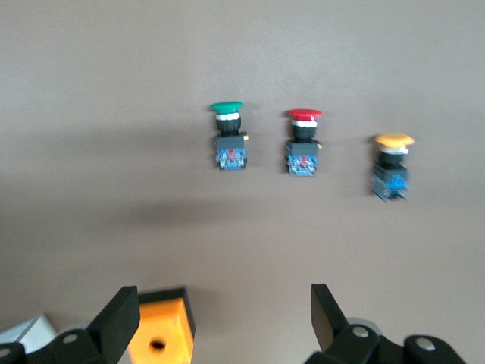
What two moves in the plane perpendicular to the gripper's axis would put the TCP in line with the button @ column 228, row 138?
left: 0.2 inches, then up: 3.6 inches
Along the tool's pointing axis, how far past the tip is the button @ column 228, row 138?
7.4 inches
